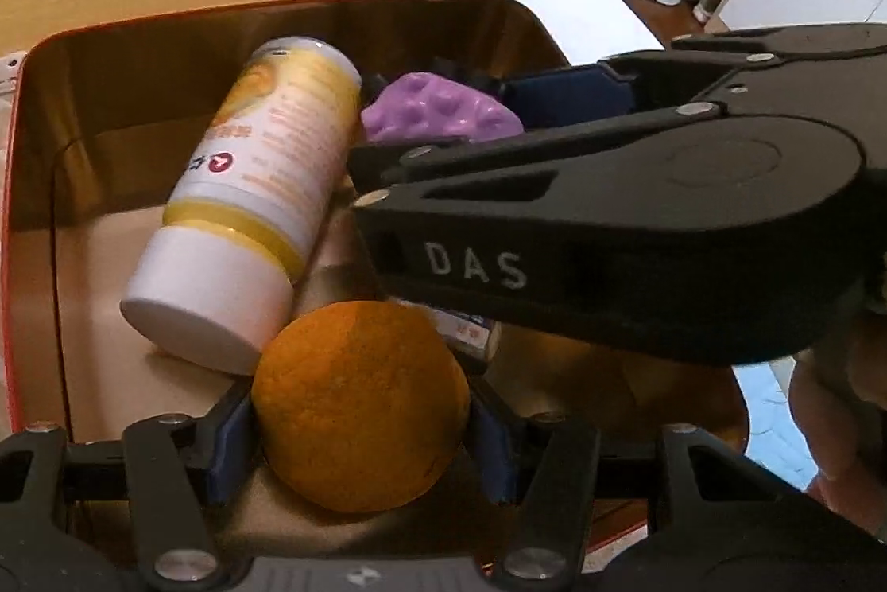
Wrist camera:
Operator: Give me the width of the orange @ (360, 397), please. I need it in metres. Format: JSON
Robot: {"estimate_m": 0.047}
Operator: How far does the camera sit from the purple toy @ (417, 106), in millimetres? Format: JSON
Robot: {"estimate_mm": 168}
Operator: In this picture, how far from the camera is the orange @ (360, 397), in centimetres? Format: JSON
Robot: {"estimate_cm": 12.2}
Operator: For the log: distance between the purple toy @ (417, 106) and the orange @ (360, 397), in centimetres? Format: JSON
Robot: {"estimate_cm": 8.7}
